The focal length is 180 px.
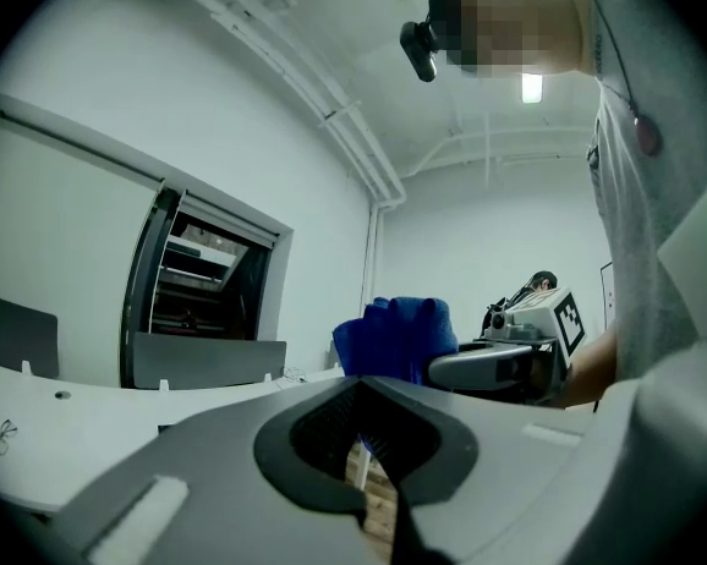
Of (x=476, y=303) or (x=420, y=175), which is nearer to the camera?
(x=476, y=303)

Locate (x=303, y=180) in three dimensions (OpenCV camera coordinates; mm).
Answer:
(-417, -855, 1420)

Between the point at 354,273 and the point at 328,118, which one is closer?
the point at 328,118

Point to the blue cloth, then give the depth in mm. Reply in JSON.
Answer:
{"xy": [395, 336], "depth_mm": 133}

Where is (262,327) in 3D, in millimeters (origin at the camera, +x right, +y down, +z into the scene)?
(-669, 324, 1263)

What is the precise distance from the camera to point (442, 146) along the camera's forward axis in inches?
81.75

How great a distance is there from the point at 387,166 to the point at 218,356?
2215 mm

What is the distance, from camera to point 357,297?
6.773 feet

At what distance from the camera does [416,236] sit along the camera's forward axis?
227.6cm

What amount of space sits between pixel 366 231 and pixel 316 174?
38.68 inches

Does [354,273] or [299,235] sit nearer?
[299,235]

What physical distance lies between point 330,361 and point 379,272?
1259 millimetres

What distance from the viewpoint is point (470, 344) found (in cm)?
18.4

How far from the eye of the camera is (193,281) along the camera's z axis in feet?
3.949

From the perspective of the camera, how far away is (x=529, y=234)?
1580 mm

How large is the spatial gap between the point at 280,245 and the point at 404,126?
222.0 cm

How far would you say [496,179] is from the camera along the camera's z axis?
1.884 metres

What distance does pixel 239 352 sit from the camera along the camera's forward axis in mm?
862
